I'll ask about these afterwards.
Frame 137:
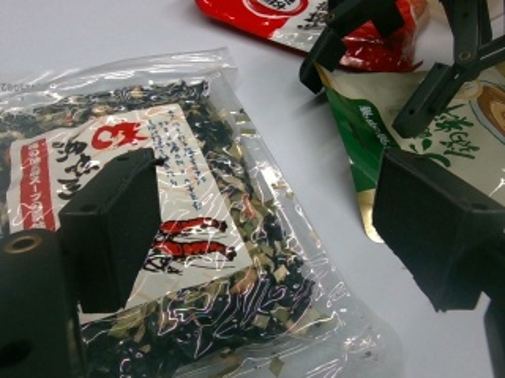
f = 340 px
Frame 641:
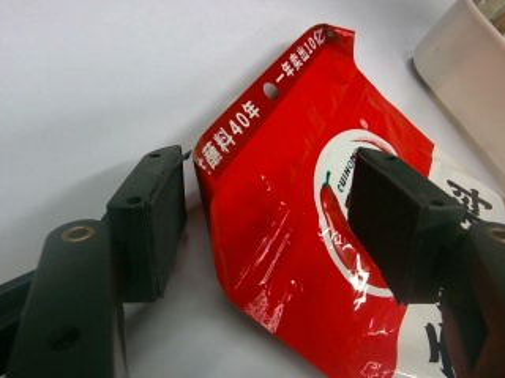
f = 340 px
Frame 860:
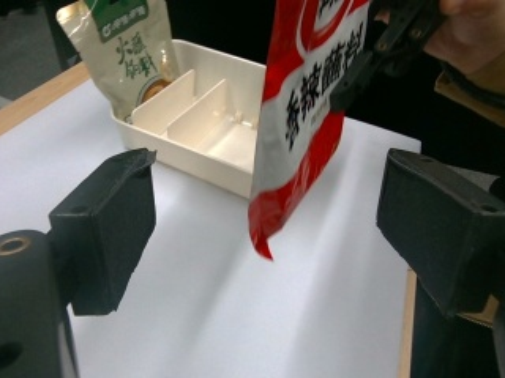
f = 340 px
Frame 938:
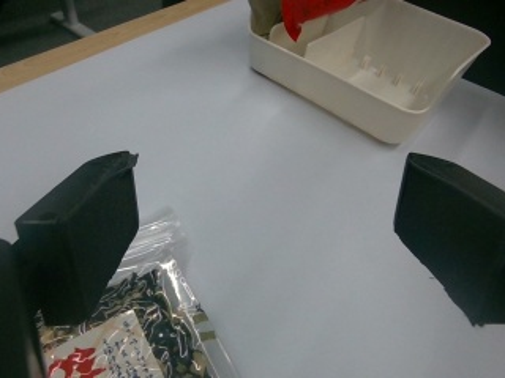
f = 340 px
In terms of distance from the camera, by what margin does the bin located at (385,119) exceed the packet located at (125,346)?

Around 0.143 m

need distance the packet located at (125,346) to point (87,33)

Around 1.827 m

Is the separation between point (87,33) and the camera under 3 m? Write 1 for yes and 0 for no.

1

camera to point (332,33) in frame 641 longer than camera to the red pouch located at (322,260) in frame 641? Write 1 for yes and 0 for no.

1

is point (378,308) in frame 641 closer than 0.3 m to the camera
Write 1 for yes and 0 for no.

1

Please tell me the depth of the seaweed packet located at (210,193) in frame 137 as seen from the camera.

Around 0.181 m

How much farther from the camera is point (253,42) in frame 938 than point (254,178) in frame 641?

0.281 m

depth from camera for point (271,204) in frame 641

Around 0.118 m

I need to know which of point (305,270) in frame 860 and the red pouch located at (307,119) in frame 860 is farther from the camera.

Point (305,270) in frame 860

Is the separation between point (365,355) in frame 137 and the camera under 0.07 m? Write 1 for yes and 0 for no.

0

